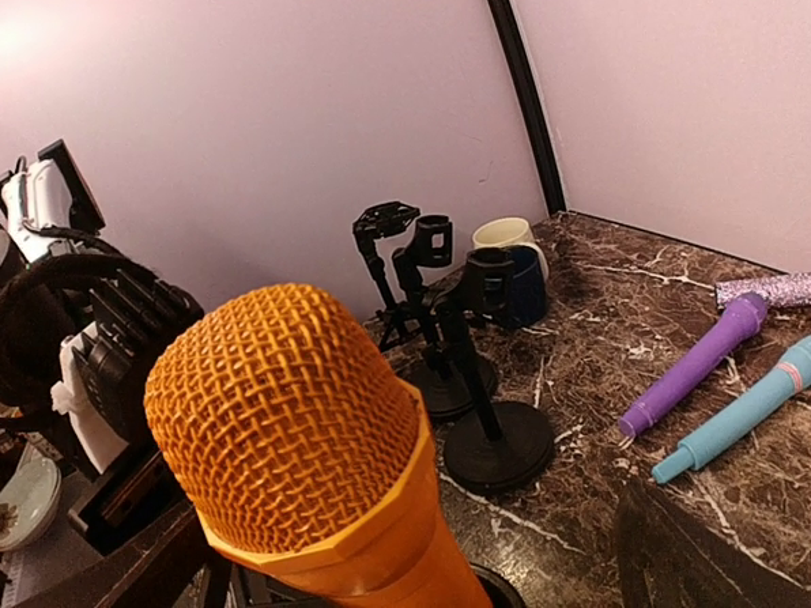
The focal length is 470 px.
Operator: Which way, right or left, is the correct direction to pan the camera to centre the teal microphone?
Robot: Right
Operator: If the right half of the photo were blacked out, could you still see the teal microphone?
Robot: No
